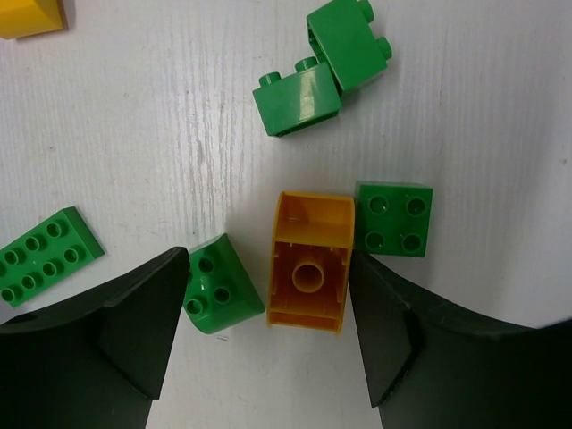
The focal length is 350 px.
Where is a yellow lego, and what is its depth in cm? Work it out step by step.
Location: (313, 237)
Edge pixels: (303, 326), (317, 195)
Size in the image = sqrt((317 - 303)^2 + (326 - 195)^2) = 132 px
True size ≈ 5.6 cm
Depth = focal length * true size / size in the image = 350 * 5.6 / 132 = 14.8 cm
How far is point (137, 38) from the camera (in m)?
0.170
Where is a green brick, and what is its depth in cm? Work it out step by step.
Location: (60, 246)
Edge pixels: (26, 233), (57, 282)
Size in the image = sqrt((57 - 26)^2 + (282 - 233)^2) = 58 px
True size ≈ 3.0 cm
Depth = focal length * true size / size in the image = 350 * 3.0 / 58 = 18.1 cm
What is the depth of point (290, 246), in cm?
14.3
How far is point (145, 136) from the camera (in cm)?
17.9
